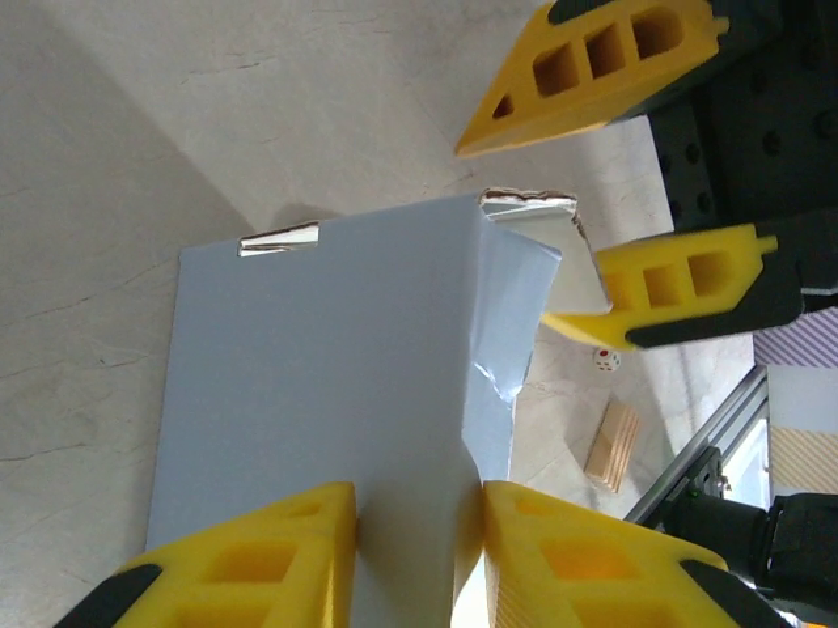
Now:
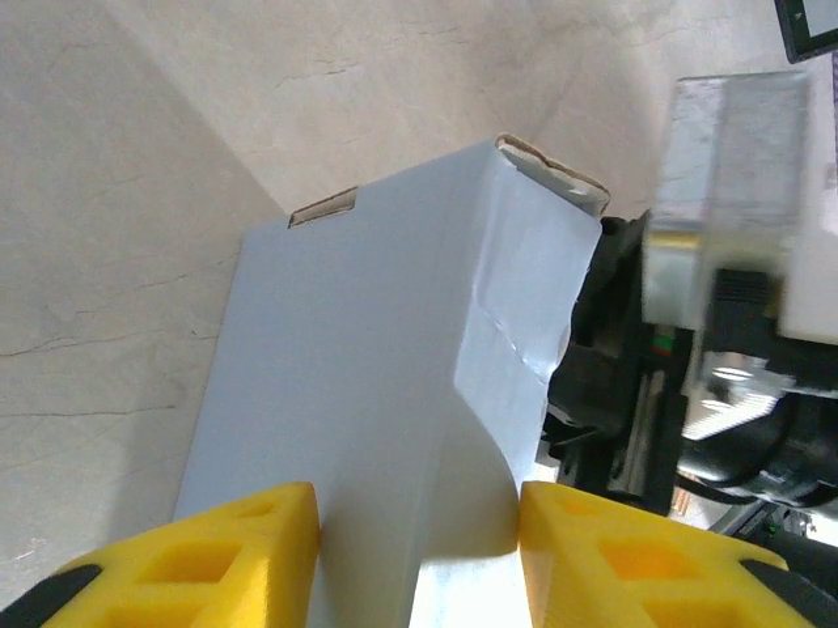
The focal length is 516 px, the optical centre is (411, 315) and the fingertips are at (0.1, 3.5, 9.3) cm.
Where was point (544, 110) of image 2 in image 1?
[471, 101]
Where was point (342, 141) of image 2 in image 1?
[260, 141]
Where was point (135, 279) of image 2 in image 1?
[26, 307]
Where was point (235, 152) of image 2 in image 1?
[137, 158]
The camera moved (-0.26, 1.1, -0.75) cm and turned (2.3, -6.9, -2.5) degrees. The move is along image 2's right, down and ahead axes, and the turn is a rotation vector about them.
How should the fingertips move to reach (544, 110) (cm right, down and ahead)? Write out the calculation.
In image 1: (471, 101)
Lens distortion: small
Corrected for the turn = (471, 101) rotated by (-2.3, 6.9, 2.5) degrees = (543, 125)
Shift in y = 125 − 110 = 15 px
Pixels from centre = 125 − 315 = -190 px
Depth = (focal length × move down − pixels from centre × move ahead) ÷ shift = (516 × 1.1 − (-190) × (-0.75)) ÷ 15 = (567.6 − 142.5) ÷ 15 = 425.1 ÷ 15 = 28.3 cm
Right of the camera = (x − centre x) × depth ÷ focal length = (544 − 411) × 28.3 ÷ 516 = 7.3 cm
Down from the camera = (y − centre y) × depth ÷ focal length = (110 − 315) × 28.3 ÷ 516 = -11.2 cm
Offset = (right, down, depth) − fingertips = (7.3, -11.2, 28.3) − (0.1, 3.5, 9.3) = (7.2, -14.7, 19.0) cm
Between the fingers? no
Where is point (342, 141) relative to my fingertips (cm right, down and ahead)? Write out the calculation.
In image 1: (260, 141)
Lens distortion: small
Corrected for the turn = (260, 141) rotated by (-2.3, 6.9, 2.5) degrees = (334, 163)
Shift in y = 163 − 141 = 22 px
Pixels from centre = 163 − 315 = -152 px
Depth = (focal length × move down − pixels from centre × move ahead) ÷ shift = (516 × 1.1 − (-152) × (-0.75)) ÷ 22 = (567.6 − 114) ÷ 22 = 453.6 ÷ 22 = 20.6 cm
Right of the camera = (x − centre x) × depth ÷ focal length = (342 − 411) × 20.6 ÷ 516 = -2.8 cm
Down from the camera = (y − centre y) × depth ÷ focal length = (141 − 315) × 20.6 ÷ 516 = -6.9 cm
Offset = (right, down, depth) − fingertips = (-2.8, -6.9, 20.6) − (0.1, 3.5, 9.3) = (-2.9, -10.4, 11.3) cm
Between the fingers? no
